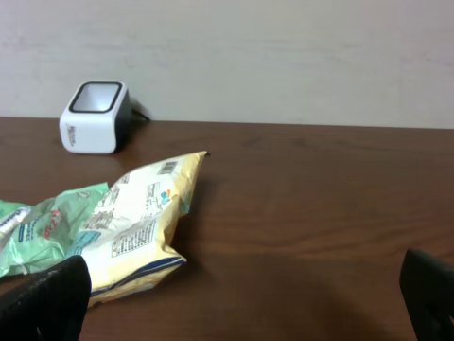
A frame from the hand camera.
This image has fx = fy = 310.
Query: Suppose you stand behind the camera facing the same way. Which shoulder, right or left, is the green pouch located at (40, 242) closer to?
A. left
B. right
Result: A.
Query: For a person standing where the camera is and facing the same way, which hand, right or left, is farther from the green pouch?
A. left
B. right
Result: B.
